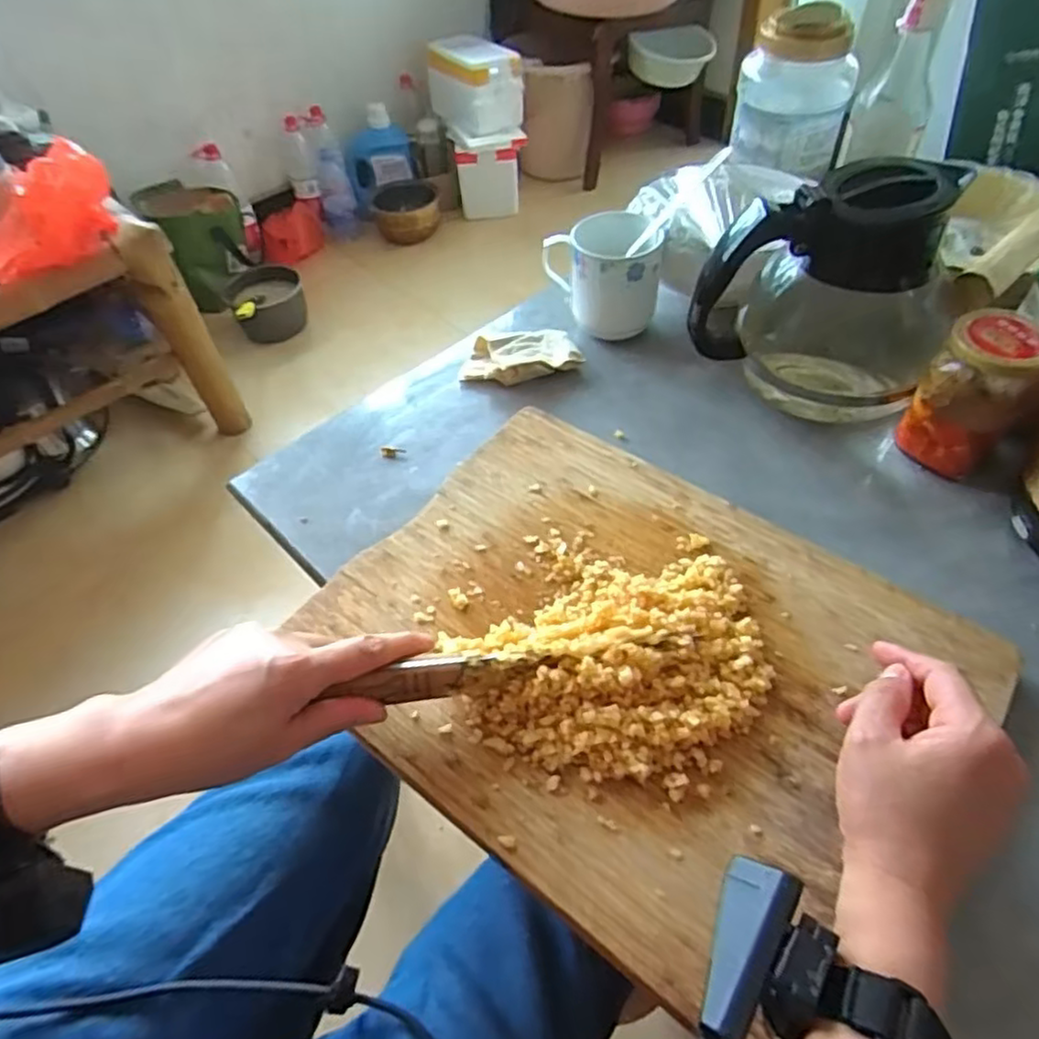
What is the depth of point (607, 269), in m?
0.579
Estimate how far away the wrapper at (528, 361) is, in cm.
61.5
